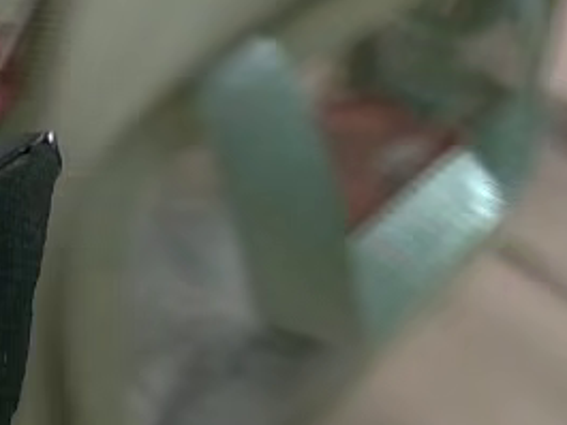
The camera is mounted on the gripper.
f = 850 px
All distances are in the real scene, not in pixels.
range pixel [31, 73] to pixel [428, 353]: 18.8 centimeters
depth to pixel [339, 28]: 17.8 centimeters
pixel [48, 65] z distance from camera: 15.8 centimeters
nearer of pixel [358, 374] and pixel [31, 73]: Pixel [31, 73]
pixel [428, 353] depth estimate: 30.4 centimeters
